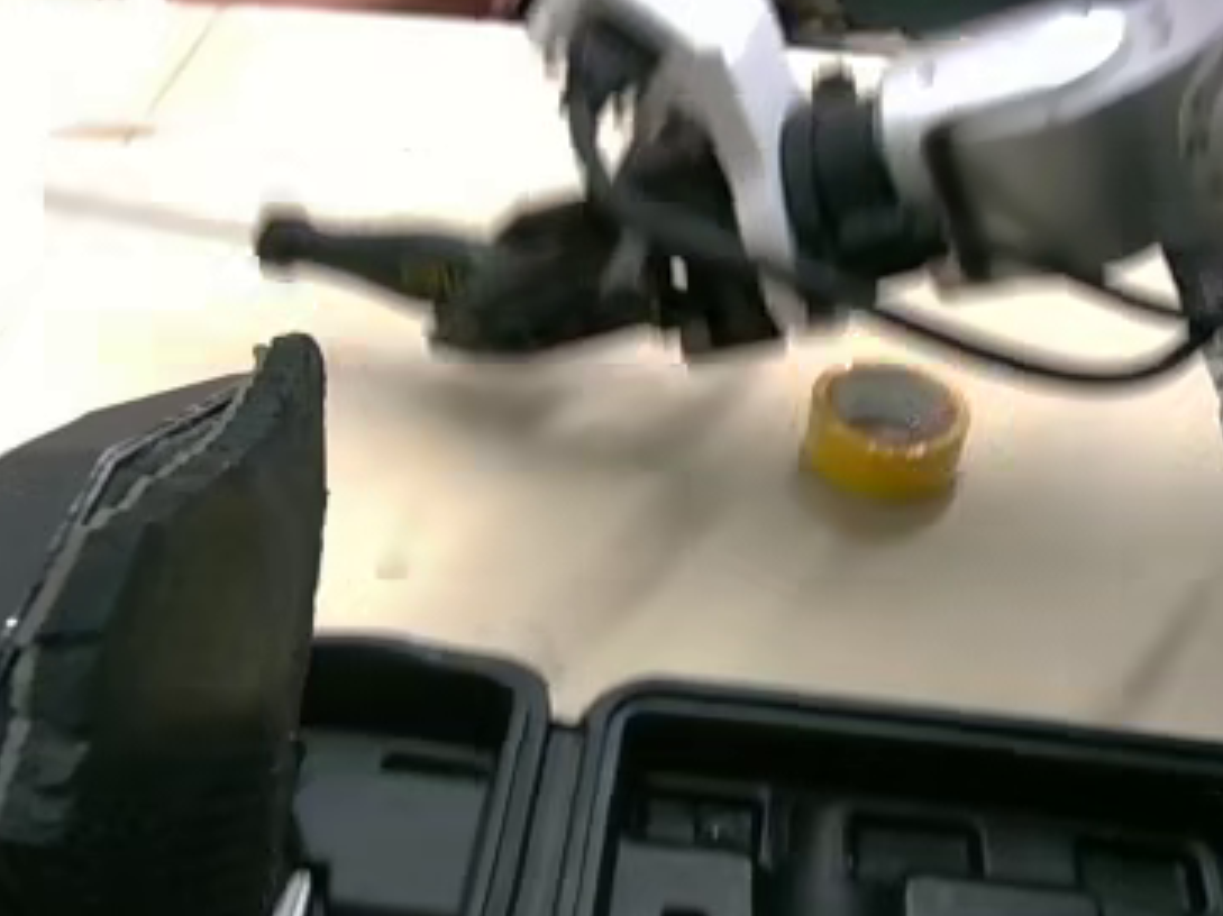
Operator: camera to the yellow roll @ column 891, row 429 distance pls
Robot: 38.3 centimetres or so.
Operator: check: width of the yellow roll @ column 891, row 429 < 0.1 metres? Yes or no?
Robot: yes
